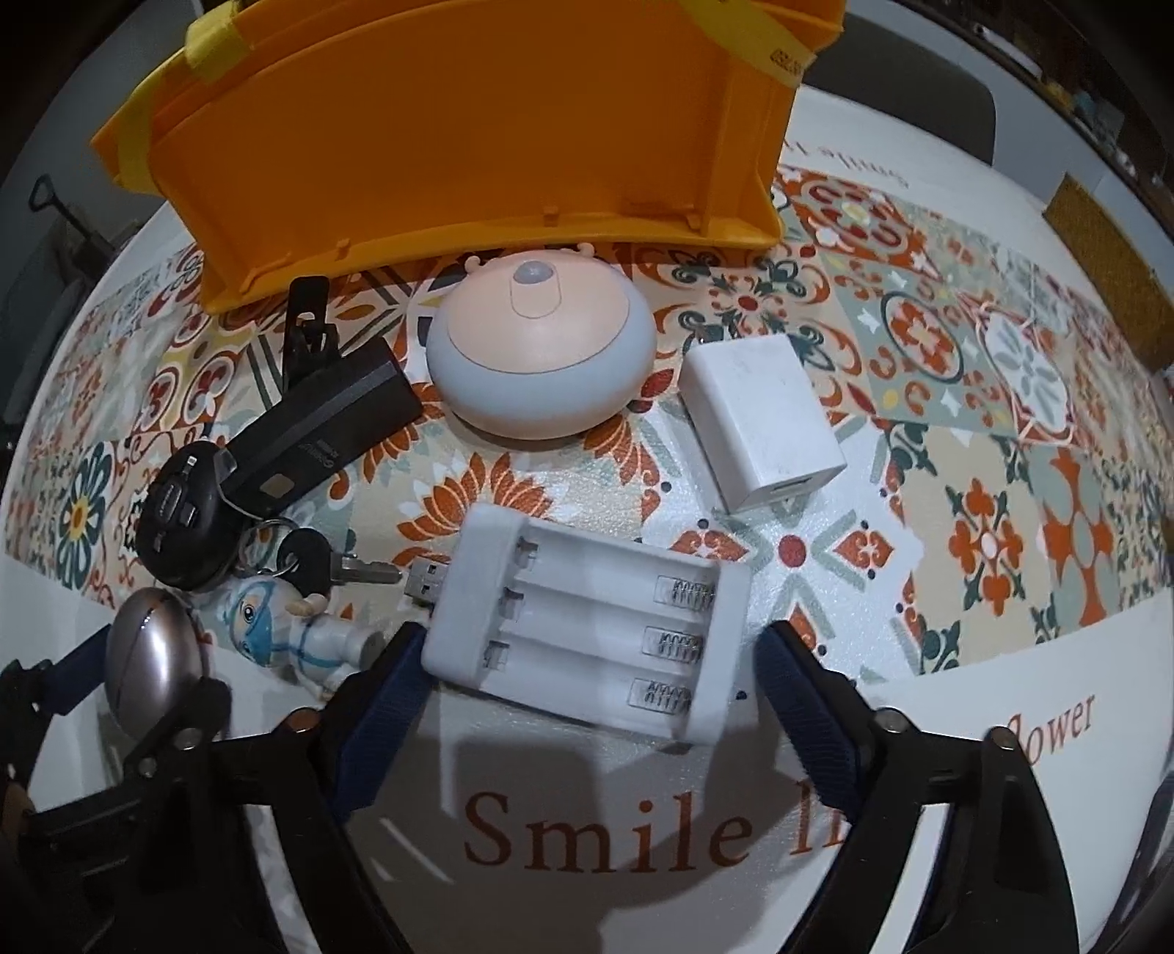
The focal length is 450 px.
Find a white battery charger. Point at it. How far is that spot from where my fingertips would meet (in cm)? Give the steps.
Where the fingertips would meet: pixel (597, 630), depth ≈ 12.9 cm
White battery charger: pixel (588, 624), depth ≈ 10.6 cm
Forward = object depth − fingertip depth = 10.6 − 12.9 = -2.3 cm
Right of the fingertips ≈ -0.2 cm
Down from the fingertips ≈ -0.8 cm
Straight-line distance = √(forward² + right² + down²) = √((-2.3)² + (-0.2)² + (-0.8)²) = 2.4 cm
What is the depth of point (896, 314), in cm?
16.3
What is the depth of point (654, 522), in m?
0.130
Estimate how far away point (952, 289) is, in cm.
17.5
